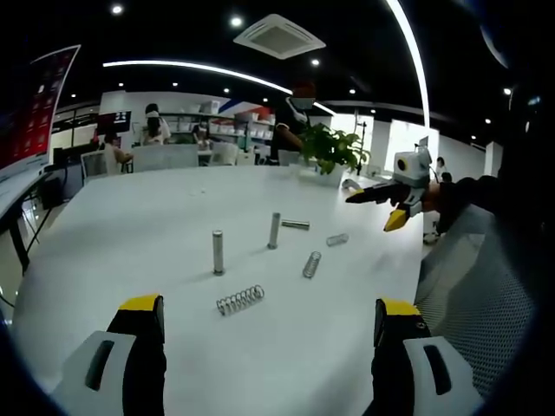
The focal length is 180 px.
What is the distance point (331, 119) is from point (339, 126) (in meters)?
0.360

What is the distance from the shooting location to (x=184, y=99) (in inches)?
136.35

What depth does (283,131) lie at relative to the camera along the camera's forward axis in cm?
140.9

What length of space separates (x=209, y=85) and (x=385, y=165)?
4903mm

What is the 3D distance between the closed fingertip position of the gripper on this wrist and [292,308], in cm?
7.9

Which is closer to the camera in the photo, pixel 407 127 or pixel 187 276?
pixel 187 276

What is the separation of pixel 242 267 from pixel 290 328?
11.1 centimetres

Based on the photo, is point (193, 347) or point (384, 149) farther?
point (384, 149)

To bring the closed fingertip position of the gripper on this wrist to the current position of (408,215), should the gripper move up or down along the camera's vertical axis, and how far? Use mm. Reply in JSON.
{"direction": "up", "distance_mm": 57}

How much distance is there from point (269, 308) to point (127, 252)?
22.8cm

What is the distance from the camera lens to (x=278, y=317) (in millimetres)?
166

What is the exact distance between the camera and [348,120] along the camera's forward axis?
4.573m

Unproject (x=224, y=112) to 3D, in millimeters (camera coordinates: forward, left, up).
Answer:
(4085, 1290, 2633)

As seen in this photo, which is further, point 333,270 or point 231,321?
point 333,270

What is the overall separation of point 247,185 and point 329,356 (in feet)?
2.124

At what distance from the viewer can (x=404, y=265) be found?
0.270 metres

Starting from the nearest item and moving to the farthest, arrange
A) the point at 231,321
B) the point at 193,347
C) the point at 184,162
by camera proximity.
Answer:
the point at 193,347 → the point at 231,321 → the point at 184,162

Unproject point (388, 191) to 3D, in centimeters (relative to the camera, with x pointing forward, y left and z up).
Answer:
(32.6, -23.7, 4.7)

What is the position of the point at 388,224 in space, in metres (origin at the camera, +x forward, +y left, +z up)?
(0.240, -0.174, -0.016)

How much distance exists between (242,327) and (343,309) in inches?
4.50

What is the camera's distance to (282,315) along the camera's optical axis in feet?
0.554

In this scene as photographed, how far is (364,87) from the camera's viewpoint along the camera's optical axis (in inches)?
119.99

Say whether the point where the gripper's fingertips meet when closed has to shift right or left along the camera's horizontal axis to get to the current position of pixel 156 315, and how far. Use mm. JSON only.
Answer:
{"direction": "left", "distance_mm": 65}

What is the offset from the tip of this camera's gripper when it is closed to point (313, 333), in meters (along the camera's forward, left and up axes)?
(0.034, -0.035, -0.057)

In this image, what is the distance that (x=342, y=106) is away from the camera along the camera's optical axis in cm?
450.3

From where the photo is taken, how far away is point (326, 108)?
4732mm

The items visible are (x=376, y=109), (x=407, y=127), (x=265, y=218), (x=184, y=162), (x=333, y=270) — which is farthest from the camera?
(x=376, y=109)
